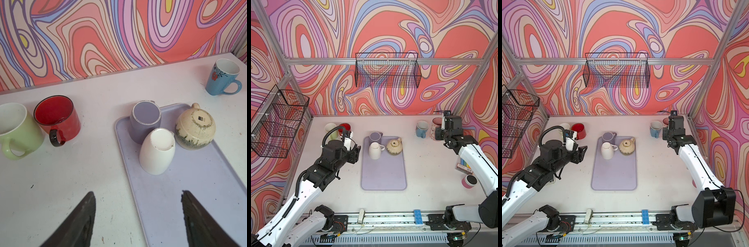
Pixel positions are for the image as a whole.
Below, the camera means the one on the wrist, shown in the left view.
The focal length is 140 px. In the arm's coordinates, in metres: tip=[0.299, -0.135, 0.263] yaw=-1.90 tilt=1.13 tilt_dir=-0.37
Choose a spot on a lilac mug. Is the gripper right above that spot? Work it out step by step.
Lilac mug: at (145, 120)
Where the gripper would land: (128, 225)
Offset right in the image ≈ 0.033 m
Offset up in the image ≈ 0.192 m
Image right, in the arm's axes = (cos(yaw), sin(yaw)) = (cos(-1.90), sin(-1.90)) = (-0.323, -0.946)
Image up, in the arm's axes = (-sin(yaw), cos(yaw)) = (0.946, -0.323)
Move = offset right · image right + offset up · image up = 0.033 · (-0.323, -0.946) + 0.192 · (0.946, -0.323) = (0.171, -0.093) m
New position = tip + move = (0.299, -0.135) + (0.171, -0.093) = (0.470, -0.228) m
Distance to move = √(0.171² + (-0.093)²) = 0.195 m
Lined up (within 0.02 m)? 0.195 ≥ 0.02, so no
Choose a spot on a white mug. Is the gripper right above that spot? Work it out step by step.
White mug: at (157, 154)
Where the gripper would land: (128, 225)
Offset right in the image ≈ 0.054 m
Offset up in the image ≈ 0.107 m
Image right, in the arm's axes = (cos(yaw), sin(yaw)) = (cos(-1.90), sin(-1.90)) = (-0.323, -0.946)
Image up, in the arm's axes = (-sin(yaw), cos(yaw)) = (0.946, -0.323)
Move = offset right · image right + offset up · image up = 0.054 · (-0.323, -0.946) + 0.107 · (0.946, -0.323) = (0.084, -0.086) m
New position = tip + move = (0.299, -0.135) + (0.084, -0.086) = (0.383, -0.221) m
Distance to move = √(0.084² + (-0.086)²) = 0.120 m
Lined up (within 0.02 m)? 0.120 ≥ 0.02, so no
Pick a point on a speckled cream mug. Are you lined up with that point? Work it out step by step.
Speckled cream mug: at (195, 128)
Where the gripper would land: (128, 225)
Offset right in the image ≈ 0.154 m
Offset up in the image ≈ 0.175 m
Image right, in the arm's axes = (cos(yaw), sin(yaw)) = (cos(-1.90), sin(-1.90)) = (-0.323, -0.946)
Image up, in the arm's axes = (-sin(yaw), cos(yaw)) = (0.946, -0.323)
Move = offset right · image right + offset up · image up = 0.154 · (-0.323, -0.946) + 0.175 · (0.946, -0.323) = (0.116, -0.202) m
New position = tip + move = (0.299, -0.135) + (0.116, -0.202) = (0.415, -0.337) m
Distance to move = √(0.116² + (-0.202)²) = 0.233 m
Lined up (within 0.02 m)? 0.233 ≥ 0.02, so no
